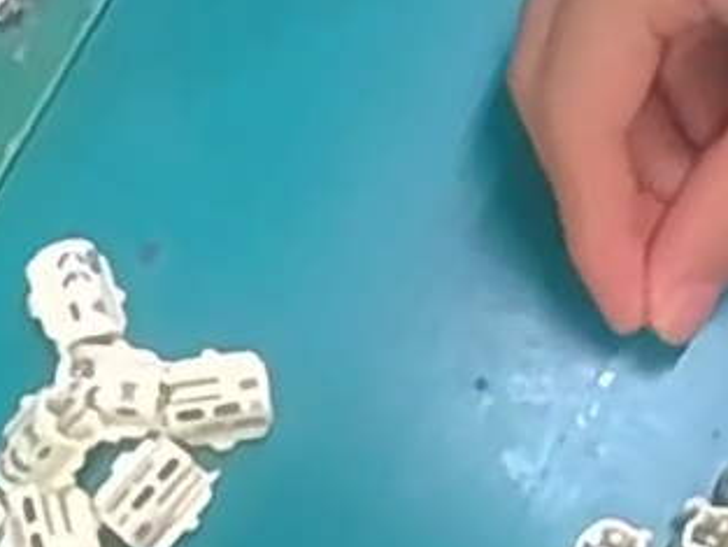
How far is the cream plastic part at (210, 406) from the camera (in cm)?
32.2
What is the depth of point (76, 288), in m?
0.32
